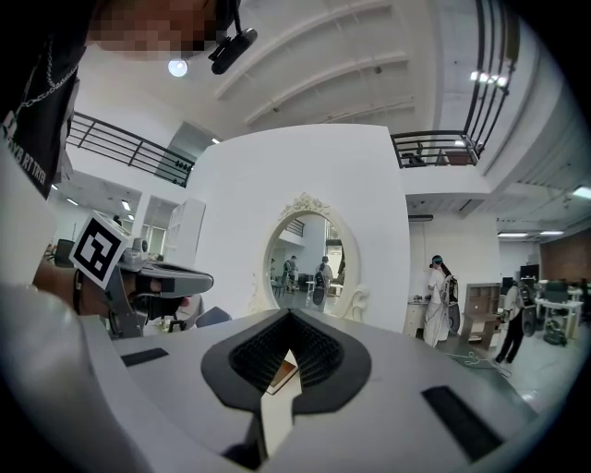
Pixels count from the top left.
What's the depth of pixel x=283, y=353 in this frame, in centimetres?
9.4
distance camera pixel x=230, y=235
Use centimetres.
110.2
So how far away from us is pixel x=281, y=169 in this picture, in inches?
36.2
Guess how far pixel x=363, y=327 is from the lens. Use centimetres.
7.4
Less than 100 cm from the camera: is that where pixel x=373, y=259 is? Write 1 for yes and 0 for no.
1
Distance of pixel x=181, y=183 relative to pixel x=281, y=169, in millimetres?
3690
